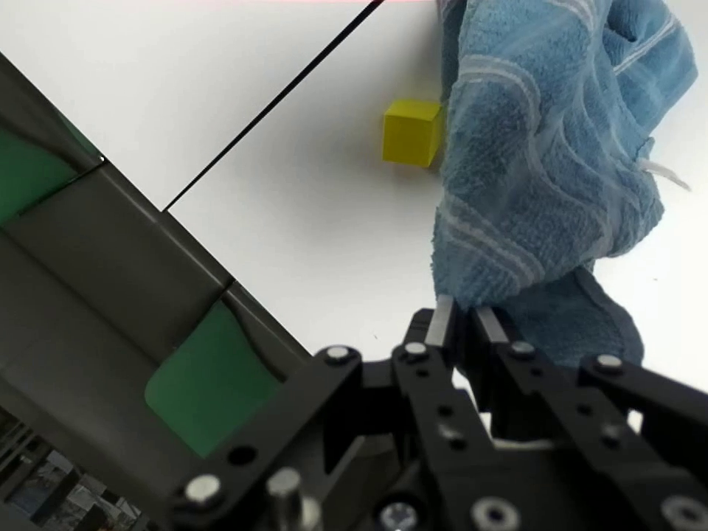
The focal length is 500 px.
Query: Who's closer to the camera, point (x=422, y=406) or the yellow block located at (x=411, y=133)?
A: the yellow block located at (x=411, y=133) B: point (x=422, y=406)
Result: B: point (x=422, y=406)
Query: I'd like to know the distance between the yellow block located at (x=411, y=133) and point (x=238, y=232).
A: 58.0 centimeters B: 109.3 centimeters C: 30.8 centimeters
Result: C: 30.8 centimeters
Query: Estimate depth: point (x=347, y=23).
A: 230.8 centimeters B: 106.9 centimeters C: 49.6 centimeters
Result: C: 49.6 centimeters
